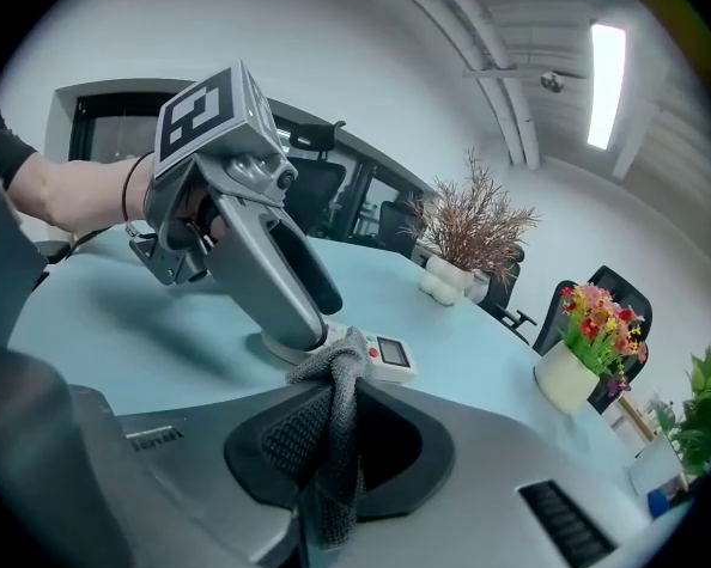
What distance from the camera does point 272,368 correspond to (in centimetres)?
12.7

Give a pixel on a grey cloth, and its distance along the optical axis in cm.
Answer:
[335,423], 7.9 cm

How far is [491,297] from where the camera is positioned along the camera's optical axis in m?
1.445

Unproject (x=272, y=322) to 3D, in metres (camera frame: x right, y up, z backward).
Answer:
(-0.044, -0.021, -0.090)

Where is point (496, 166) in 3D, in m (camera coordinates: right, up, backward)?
(2.193, 1.815, -2.153)

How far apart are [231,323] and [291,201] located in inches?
37.66

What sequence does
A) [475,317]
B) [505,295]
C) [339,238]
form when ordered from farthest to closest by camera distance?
[339,238]
[505,295]
[475,317]

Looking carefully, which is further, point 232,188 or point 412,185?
point 412,185

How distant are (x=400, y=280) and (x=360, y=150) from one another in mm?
1830

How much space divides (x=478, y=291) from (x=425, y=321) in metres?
1.671

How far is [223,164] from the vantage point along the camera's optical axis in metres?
0.081

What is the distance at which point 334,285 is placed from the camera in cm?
16.4

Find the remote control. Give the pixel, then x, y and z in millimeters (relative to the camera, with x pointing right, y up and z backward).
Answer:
(389, 354), at (31, -64, -156)

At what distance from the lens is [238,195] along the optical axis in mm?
87

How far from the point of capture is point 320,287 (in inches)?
6.32

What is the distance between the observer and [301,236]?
0.157 m

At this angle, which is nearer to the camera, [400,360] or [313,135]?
[400,360]

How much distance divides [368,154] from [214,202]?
83.59 inches

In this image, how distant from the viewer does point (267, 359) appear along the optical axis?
5.25 inches
